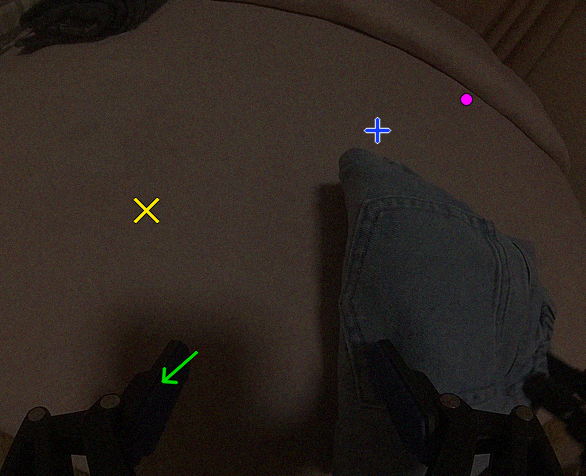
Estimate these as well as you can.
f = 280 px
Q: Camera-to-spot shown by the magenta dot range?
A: The spot shown by the magenta dot sits about 483 mm away.
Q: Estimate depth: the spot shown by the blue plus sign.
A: Looks like 287 mm.
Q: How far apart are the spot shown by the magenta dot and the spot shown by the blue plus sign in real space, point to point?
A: Estimated: 393 mm.
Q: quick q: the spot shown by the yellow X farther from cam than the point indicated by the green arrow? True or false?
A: True
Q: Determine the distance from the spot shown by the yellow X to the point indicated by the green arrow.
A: roughly 122 mm
